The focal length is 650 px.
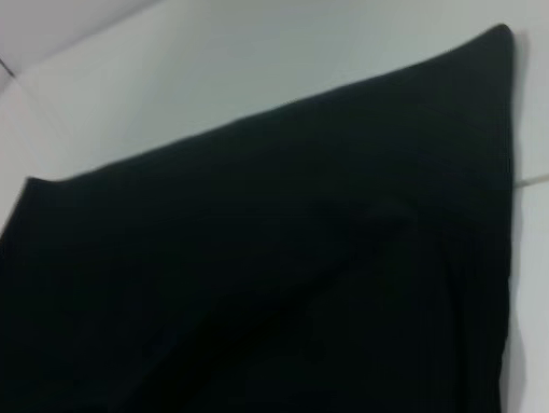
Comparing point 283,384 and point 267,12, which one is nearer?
point 283,384

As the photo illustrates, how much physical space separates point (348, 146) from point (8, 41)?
817mm

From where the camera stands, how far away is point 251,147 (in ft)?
1.752

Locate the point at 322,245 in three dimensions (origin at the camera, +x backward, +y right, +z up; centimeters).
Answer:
(-39.8, 2.9, -2.4)

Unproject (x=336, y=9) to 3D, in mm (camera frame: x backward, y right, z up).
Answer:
(-648, 61, 193)

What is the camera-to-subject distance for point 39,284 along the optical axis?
553mm

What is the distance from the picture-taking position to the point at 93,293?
1.632 feet

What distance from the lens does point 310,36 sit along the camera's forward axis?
0.634 meters

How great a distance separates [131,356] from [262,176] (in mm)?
162

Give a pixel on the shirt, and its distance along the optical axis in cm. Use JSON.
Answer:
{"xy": [291, 289], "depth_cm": 38.5}

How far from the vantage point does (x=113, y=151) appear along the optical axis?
0.681 meters

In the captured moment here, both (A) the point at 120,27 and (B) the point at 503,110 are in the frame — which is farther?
(A) the point at 120,27

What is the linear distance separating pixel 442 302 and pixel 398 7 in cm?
34.5

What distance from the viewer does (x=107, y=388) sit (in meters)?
0.406

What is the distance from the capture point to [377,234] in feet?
1.241

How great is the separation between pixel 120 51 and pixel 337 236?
0.628 m

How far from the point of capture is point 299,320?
36.1cm

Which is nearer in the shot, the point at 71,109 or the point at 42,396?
the point at 42,396
